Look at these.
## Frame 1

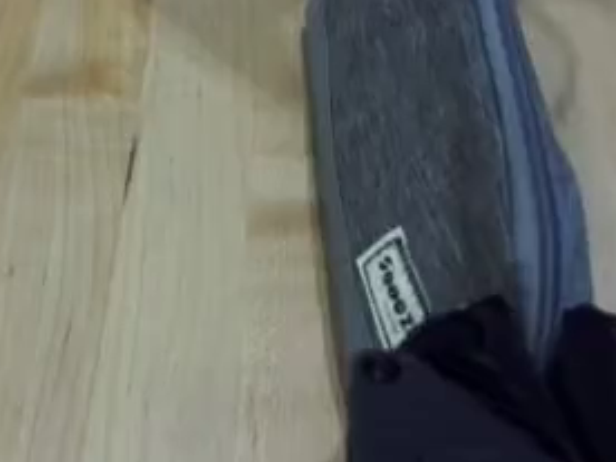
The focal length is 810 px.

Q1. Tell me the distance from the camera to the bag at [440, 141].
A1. Roughly 22.4 centimetres

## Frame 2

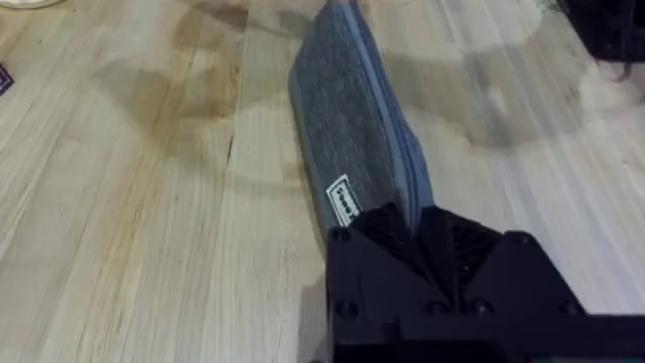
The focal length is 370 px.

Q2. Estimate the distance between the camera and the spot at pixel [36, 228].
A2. Roughly 25.5 centimetres

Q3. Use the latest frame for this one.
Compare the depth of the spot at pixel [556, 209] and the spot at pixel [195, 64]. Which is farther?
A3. The spot at pixel [195, 64]

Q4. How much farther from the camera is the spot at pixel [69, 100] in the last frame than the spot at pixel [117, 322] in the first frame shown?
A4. 4.7 centimetres

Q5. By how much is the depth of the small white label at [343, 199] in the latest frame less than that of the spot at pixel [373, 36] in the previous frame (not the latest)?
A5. 4.5 centimetres

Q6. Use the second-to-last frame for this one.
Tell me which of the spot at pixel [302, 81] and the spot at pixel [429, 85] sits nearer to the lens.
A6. The spot at pixel [429, 85]

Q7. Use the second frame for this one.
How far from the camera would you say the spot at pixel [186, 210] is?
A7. Roughly 27.0 centimetres

